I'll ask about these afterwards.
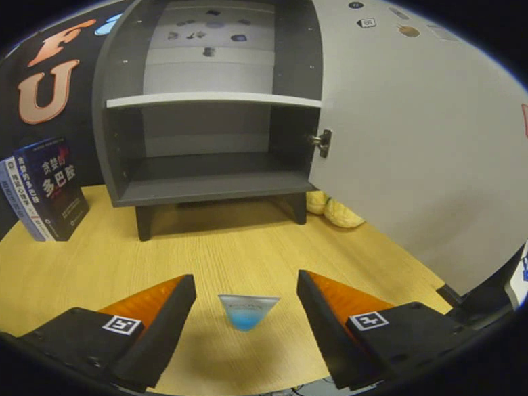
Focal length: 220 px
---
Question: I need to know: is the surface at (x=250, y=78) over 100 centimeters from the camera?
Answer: No.

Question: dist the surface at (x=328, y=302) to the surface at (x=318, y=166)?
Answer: Approx. 35.2 centimeters.

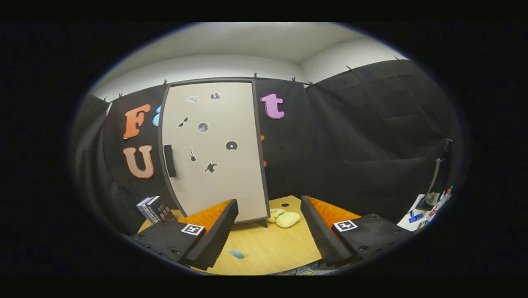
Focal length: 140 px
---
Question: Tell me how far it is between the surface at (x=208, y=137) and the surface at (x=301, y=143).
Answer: Approx. 97.6 centimeters.

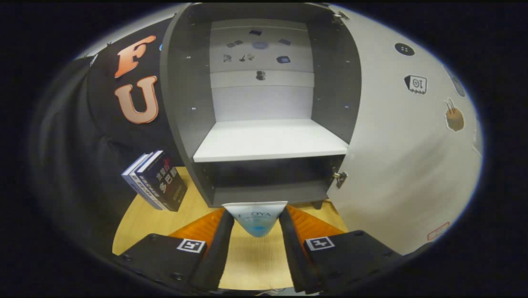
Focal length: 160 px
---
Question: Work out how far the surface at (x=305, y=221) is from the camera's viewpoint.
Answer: Approx. 11.2 centimeters.

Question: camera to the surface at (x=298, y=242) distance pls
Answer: Approx. 8.3 centimeters.

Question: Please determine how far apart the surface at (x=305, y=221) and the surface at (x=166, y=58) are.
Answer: Approx. 33.4 centimeters.

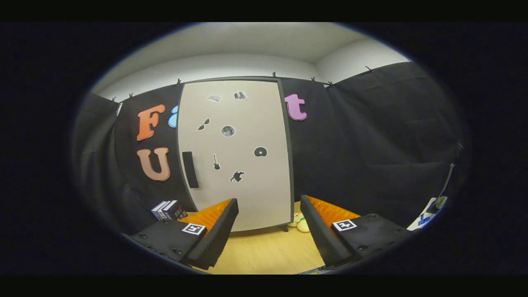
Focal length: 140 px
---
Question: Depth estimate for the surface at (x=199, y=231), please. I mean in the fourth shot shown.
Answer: Approx. 6.9 centimeters.

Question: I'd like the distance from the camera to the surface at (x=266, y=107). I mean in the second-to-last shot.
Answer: Approx. 56.1 centimeters.

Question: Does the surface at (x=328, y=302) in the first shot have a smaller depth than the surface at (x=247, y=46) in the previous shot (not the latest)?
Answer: Yes.

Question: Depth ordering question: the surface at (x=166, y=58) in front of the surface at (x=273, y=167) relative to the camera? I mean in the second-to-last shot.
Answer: Yes.

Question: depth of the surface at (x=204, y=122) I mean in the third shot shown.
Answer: Approx. 42.8 centimeters.

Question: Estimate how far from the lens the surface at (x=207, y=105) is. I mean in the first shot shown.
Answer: Approx. 54.6 centimeters.

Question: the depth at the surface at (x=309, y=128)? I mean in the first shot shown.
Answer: Approx. 44.4 centimeters.

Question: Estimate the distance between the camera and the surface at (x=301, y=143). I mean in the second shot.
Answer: Approx. 127.0 centimeters.

